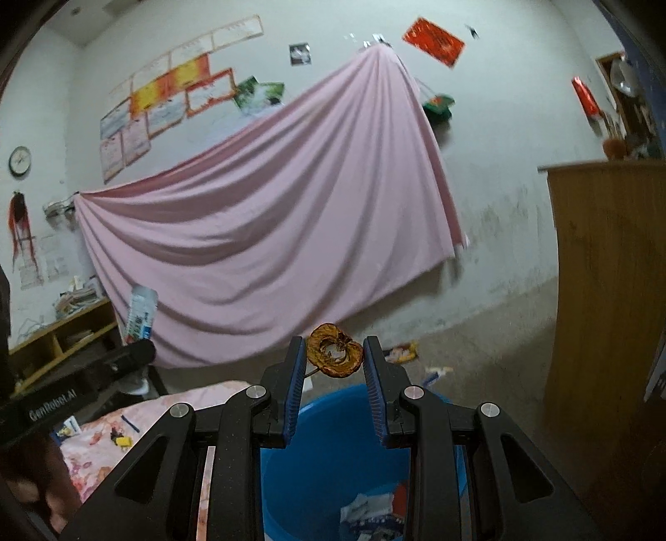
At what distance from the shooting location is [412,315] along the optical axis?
115.2 cm

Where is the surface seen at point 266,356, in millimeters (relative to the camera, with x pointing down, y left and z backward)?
(378, 310, -1164)

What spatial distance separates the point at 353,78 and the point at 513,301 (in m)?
1.387

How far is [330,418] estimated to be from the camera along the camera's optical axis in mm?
332

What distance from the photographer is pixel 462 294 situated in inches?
45.00

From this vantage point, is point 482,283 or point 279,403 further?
point 482,283

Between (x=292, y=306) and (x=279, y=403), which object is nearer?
(x=279, y=403)

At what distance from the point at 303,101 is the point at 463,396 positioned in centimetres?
130.5

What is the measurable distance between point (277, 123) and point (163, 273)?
82.4 centimetres

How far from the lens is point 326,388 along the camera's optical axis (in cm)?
103.7

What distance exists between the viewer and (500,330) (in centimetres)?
97.5

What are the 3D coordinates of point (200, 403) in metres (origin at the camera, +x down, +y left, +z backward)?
(0.191, 0.198, -0.318)

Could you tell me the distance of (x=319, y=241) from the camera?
100.8 cm

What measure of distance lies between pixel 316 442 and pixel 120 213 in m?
1.293

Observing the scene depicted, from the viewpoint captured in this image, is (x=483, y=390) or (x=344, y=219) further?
(x=344, y=219)

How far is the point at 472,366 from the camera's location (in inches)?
33.49

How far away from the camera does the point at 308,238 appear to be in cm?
101.2

